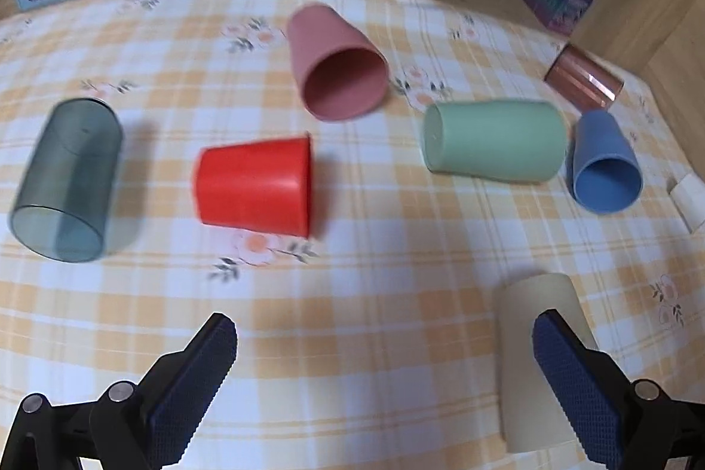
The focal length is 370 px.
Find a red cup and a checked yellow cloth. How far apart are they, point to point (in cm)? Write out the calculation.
Red cup: at (257, 187), depth ≈ 18.7 cm
Checked yellow cloth: at (349, 443), depth ≈ 17.7 cm
Difference in the image plane ≈ 15.2 cm
Depth difference = 18.7 − 17.7 = 1.0 cm
Distance = √(difference in the image plane² + depth difference²) = √(15.2² + 1.0²) = 15.2 cm
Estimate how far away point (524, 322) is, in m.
0.20
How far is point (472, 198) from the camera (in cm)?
29.2
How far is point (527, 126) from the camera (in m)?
0.26
